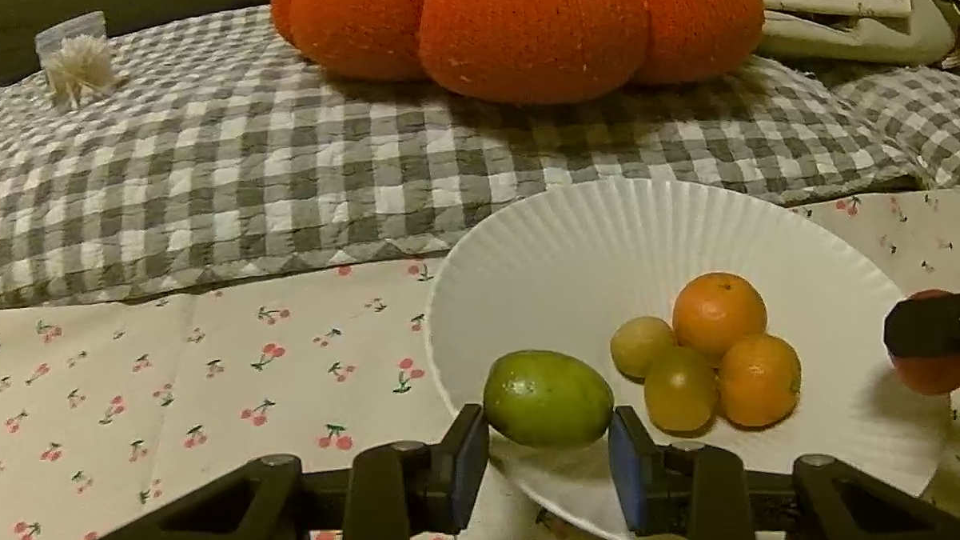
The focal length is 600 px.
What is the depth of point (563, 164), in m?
0.33
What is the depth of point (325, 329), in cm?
26.9
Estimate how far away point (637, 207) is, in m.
0.29
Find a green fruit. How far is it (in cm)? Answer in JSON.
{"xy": [550, 400], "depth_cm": 14.0}
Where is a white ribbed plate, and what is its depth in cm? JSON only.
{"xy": [567, 263], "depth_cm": 26.5}
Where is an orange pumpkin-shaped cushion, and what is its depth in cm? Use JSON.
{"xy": [519, 3], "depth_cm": 28.0}
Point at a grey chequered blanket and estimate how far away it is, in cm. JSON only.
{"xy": [226, 162], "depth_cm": 29.2}
